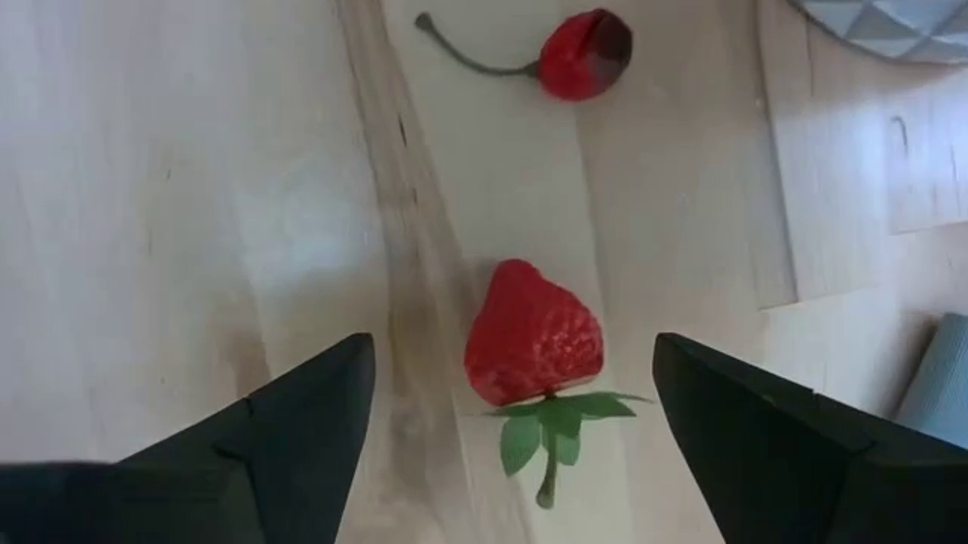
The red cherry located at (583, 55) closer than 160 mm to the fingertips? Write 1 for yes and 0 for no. 1
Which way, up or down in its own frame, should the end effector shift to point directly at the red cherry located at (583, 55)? up
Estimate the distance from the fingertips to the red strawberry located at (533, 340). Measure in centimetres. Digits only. 0.8
